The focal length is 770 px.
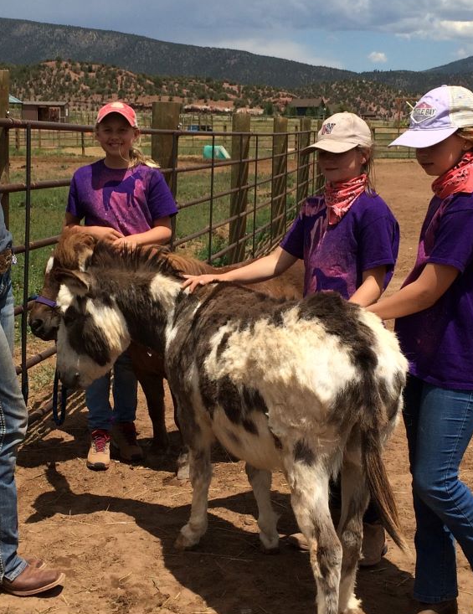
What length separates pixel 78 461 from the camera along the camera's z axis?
450 centimetres

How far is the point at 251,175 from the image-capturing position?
24740mm

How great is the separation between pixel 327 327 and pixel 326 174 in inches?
27.0

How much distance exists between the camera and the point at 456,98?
8.78ft

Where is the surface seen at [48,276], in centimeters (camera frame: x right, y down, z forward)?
(-88, -14, 355)

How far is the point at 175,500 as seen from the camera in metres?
4.07

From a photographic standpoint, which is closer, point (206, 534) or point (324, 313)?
point (324, 313)

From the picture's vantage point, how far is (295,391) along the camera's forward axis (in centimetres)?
264

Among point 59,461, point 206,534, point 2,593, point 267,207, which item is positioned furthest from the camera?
point 267,207

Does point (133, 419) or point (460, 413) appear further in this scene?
point (133, 419)

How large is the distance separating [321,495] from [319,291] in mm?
818

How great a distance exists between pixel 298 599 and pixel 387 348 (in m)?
1.23

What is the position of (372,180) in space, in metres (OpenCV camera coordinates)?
(0.57, -0.53, 3.21)

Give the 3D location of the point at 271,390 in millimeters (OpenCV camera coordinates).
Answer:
(122, 293, 2713)

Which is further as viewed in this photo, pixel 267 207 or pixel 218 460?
pixel 267 207

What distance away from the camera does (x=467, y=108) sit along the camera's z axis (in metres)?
2.67

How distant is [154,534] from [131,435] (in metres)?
1.01

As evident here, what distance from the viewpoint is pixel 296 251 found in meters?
3.37

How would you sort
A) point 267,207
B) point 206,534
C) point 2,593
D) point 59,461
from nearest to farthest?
point 2,593 → point 206,534 → point 59,461 → point 267,207

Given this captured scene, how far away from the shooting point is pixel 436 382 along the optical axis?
278cm

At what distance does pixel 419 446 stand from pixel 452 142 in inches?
42.7

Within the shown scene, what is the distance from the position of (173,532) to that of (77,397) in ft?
6.88

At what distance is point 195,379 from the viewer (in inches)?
122
